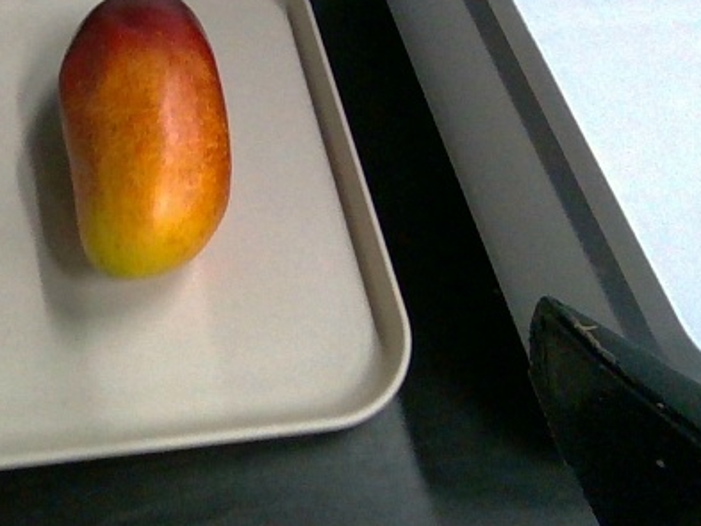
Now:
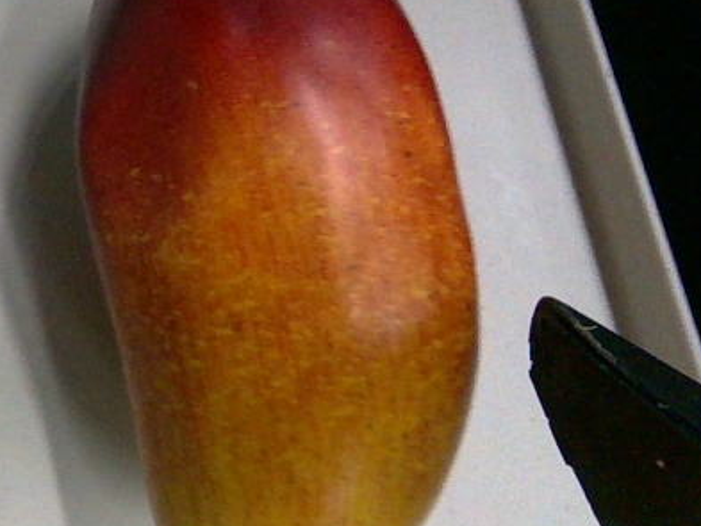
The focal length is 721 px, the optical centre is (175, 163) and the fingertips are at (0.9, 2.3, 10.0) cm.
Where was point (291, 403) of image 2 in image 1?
[132, 154]
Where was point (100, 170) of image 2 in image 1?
[66, 85]
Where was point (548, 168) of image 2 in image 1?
[310, 139]
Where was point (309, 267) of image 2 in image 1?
[142, 104]
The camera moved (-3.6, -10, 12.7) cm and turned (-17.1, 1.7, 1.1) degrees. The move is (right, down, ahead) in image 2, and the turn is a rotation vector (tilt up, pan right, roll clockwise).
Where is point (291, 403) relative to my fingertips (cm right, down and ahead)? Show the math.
Same point in image 1: (132, 154)
Lens distortion: small
Without the rotation = (132, 154) rotated by (17.1, -1.7, -1.1) degrees = (105, -68)
Disparity in y = -68 - 403 = -471 px
Pixels from centre = -68 - 163 = -231 px
Depth = (focal length × move down - pixels from centre × move ahead) / disparity = (721 × (-10) - (-231) × 12.7) / (-471) = (-7210 - (-2933.7)) / (-471) = -4276.3 / (-471) = 9.1 cm
Right of the camera = (x - centre x) × depth / focal length = (291 - 175) × 9.1 / 721 = 1.5 cm
Down from the camera = (y - centre y) × depth / focal length = (403 - 163) × 9.1 / 721 = 3.0 cm
Offset = (right, down, depth) - fingertips = (1.5, 3.0, 9.1) - (0.9, 2.3, 10.0) = (0.6, 0.7, -0.9) cm
If I closed now, would that point be between the fingertips? yes
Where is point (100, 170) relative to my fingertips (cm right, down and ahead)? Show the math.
Same point in image 1: (66, 85)
Lens distortion: small
Without the rotation = (66, 85) rotated by (17.1, -1.7, -1.1) degrees = (30, -146)
Disparity in y = -146 - 170 = -316 px
Pixels from centre = -146 - 163 = -309 px
Depth = (focal length × move down - pixels from centre × move ahead) / disparity = (721 × (-10) - (-309) × 12.7) / (-316) = (-7210 - (-3924.3)) / (-316) = -3285.7 / (-316) = 10.4 cm
Right of the camera = (x - centre x) × depth / focal length = (100 - 175) × 10.4 / 721 = -1.1 cm
Down from the camera = (y - centre y) × depth / focal length = (170 - 163) × 10.4 / 721 = 0.1 cm
Offset = (right, down, depth) - fingertips = (-1.1, 0.1, 10.4) - (0.9, 2.3, 10.0) = (-2.0, -2.2, 0.4) cm
If I closed now, would that point be between the fingertips? maybe
